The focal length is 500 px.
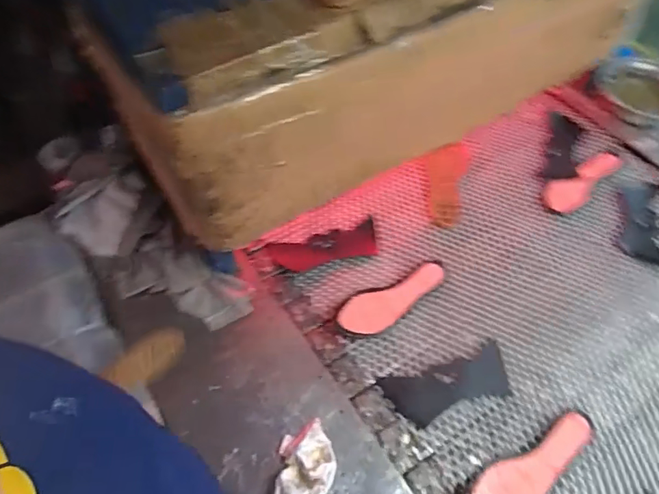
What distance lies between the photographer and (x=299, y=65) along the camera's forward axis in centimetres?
60.3

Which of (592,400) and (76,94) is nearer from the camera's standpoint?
(592,400)

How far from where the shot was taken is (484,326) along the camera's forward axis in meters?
0.845

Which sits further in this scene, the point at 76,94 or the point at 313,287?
the point at 76,94

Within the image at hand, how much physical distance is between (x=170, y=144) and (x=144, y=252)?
311 millimetres

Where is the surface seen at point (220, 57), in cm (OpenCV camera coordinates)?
(-12.3, -21.2, 55.5)

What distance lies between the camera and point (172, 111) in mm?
556

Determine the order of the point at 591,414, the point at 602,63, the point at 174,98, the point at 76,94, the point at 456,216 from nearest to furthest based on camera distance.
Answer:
1. the point at 174,98
2. the point at 591,414
3. the point at 456,216
4. the point at 602,63
5. the point at 76,94

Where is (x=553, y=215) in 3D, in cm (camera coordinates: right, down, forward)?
(43.8, -6.2, 96.8)

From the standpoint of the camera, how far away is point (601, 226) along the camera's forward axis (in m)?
0.954

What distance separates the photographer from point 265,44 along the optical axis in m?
0.569

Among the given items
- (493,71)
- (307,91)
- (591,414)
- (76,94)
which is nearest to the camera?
(307,91)

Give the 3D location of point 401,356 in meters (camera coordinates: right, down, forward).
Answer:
(0.117, 0.179, 0.805)

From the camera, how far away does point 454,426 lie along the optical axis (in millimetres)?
739

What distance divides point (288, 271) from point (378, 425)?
307mm

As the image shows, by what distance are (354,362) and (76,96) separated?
96.5 centimetres

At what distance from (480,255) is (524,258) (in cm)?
8.1

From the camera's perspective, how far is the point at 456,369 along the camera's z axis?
795 millimetres

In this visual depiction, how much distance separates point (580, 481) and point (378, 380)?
314 mm

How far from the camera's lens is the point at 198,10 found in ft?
2.011

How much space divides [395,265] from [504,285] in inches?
7.86

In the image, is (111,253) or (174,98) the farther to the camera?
(111,253)

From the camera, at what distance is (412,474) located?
0.709 metres
